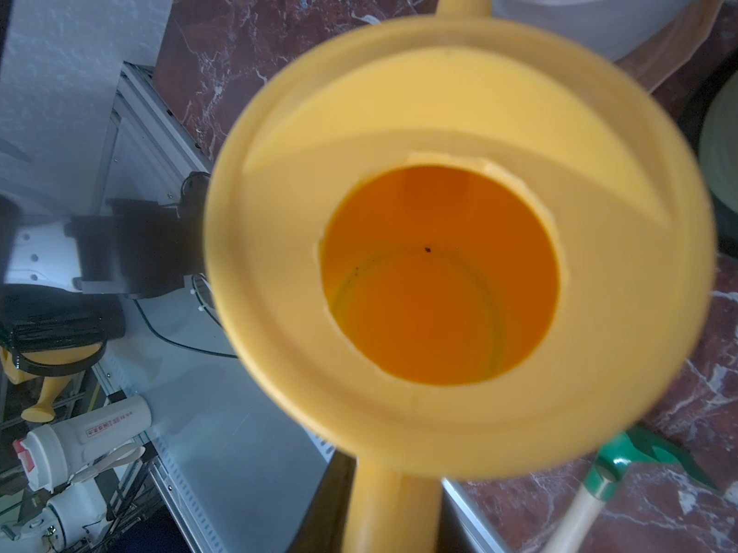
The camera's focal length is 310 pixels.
Input: Please verify whether the lens is less than 0.2 meters from pixel (292, 508). Answer in JSON.
Output: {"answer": false}
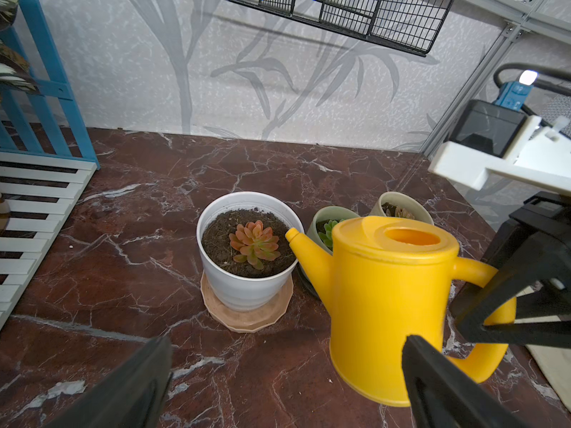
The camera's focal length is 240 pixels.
Input: Please verify whether the lens is less than 0.65 meters from pixel (89, 190). Answer in JSON.
Output: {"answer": true}
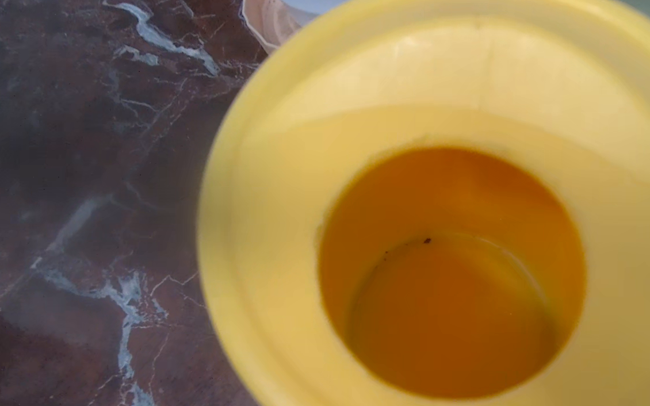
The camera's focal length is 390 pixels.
Input: Please verify whether the lens is less than 0.06 meters from pixel (423, 33). Answer in JSON.
Output: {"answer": false}
